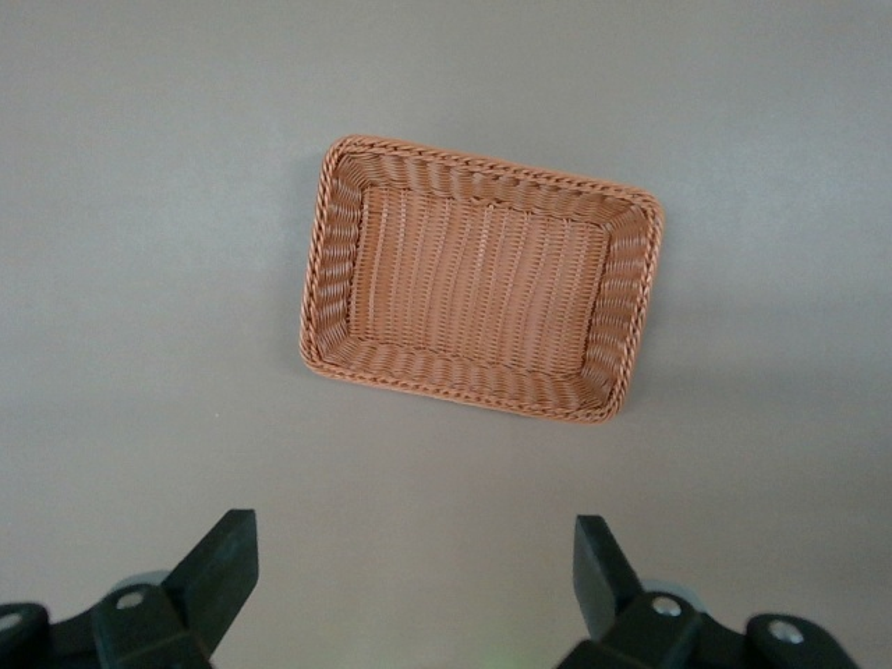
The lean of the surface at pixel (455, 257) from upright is 90°.
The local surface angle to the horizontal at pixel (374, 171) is 63°.
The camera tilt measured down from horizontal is 82°.
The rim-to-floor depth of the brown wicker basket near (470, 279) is 6.1 cm.
